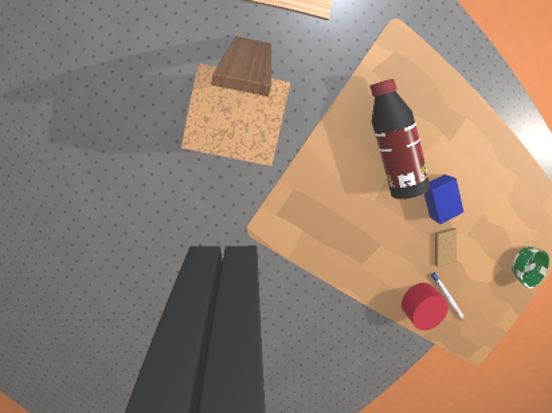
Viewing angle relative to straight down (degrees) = 16
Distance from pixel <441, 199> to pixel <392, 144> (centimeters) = 10.9
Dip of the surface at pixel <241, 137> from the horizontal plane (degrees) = 0
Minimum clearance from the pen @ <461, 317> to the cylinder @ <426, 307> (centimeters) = 0.6
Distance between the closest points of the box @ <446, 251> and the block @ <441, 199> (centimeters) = 2.5
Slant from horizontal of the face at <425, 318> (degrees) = 0
